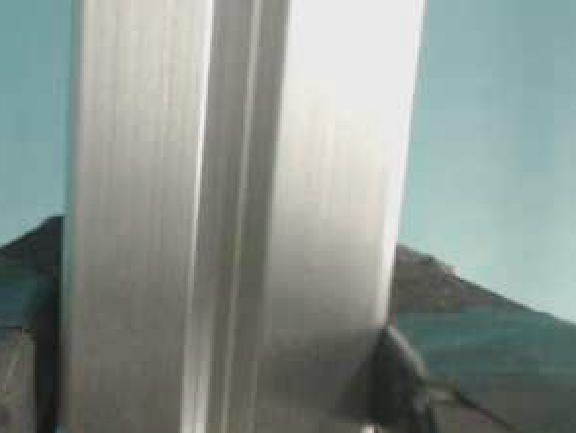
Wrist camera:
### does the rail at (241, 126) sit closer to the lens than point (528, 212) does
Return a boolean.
true

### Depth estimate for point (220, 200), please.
11.4cm

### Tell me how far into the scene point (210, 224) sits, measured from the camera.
11.4cm

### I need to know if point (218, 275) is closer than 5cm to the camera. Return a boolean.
false

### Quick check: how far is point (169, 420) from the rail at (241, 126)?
2.8cm

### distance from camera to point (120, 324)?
11.3cm

